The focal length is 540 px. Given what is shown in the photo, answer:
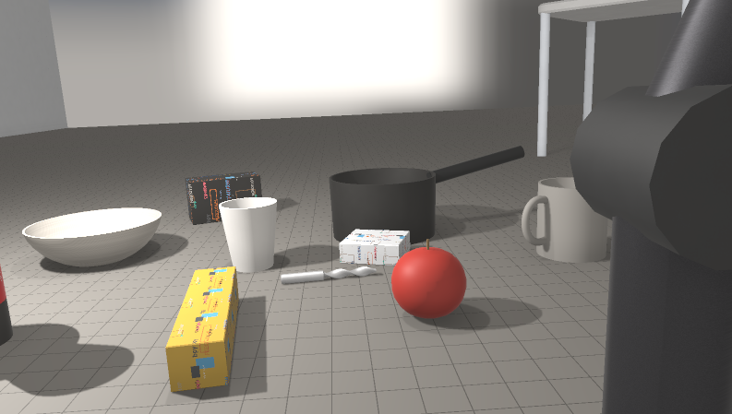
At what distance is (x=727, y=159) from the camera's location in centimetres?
21.1

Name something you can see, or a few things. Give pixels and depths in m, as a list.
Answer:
- box [204, 331]: 0.451 m
- mug [565, 223]: 0.700 m
- bowl [96, 244]: 0.727 m

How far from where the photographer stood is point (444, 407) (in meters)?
0.400

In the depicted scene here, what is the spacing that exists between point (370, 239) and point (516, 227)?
0.912ft

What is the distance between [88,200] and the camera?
1.289m

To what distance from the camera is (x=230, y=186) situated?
1.011 metres

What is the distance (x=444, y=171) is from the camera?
2.914 ft

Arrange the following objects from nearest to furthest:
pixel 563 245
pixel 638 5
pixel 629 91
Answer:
pixel 629 91, pixel 563 245, pixel 638 5

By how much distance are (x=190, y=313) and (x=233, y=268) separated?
0.405ft

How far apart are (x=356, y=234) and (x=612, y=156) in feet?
1.799

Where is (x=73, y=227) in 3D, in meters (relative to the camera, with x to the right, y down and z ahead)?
(-0.463, 0.032, 0.856)

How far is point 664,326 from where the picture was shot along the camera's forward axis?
0.801 ft

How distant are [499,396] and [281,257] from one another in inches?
17.14

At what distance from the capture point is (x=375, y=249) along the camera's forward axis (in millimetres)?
725

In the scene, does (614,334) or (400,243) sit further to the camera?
(400,243)

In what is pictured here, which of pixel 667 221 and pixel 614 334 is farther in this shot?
pixel 614 334

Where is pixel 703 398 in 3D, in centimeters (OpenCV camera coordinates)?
(15.2, 8.6, 24.6)

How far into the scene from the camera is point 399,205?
0.795 metres
